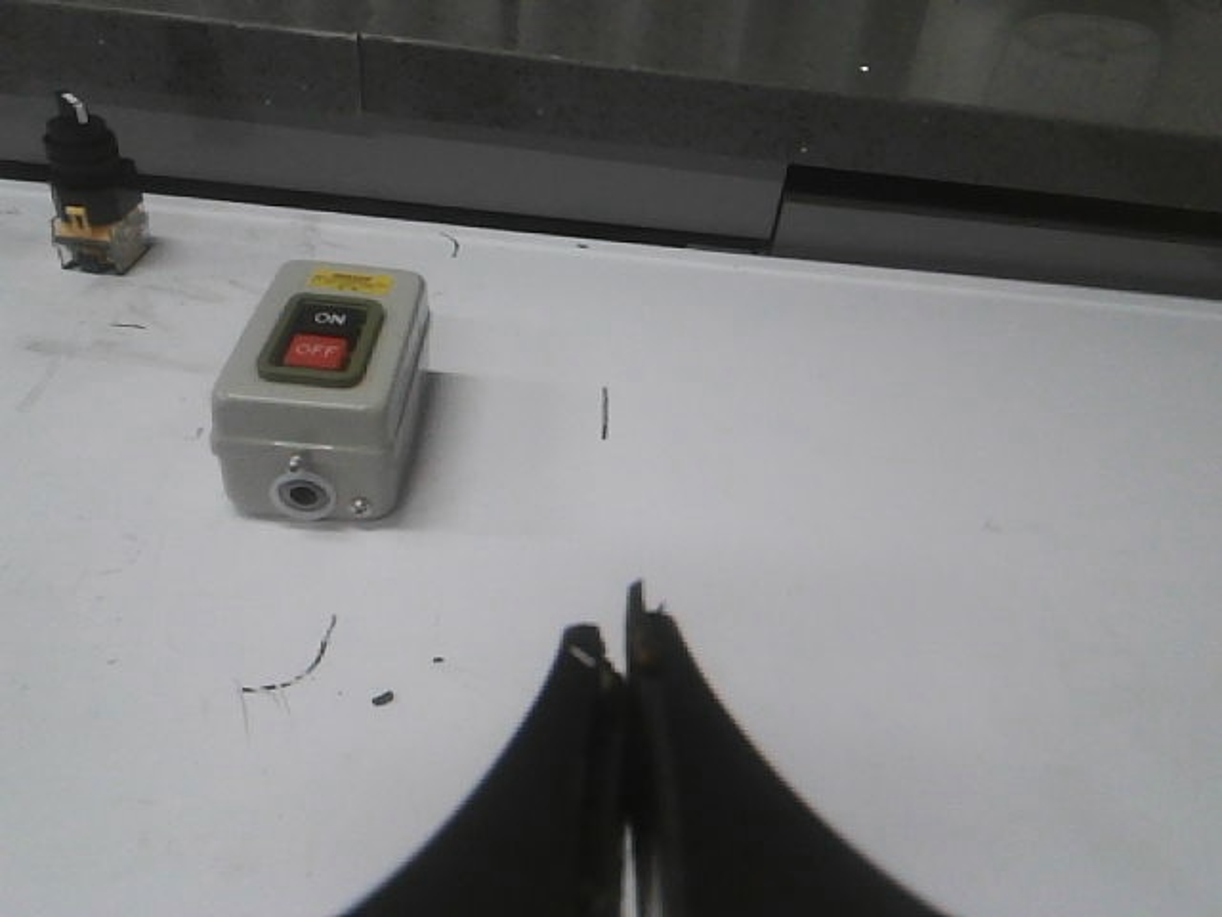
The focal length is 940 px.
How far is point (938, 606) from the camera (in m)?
0.325
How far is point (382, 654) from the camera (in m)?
0.283
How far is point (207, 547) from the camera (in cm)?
30.9
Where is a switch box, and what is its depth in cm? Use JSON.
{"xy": [319, 388], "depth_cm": 30.1}
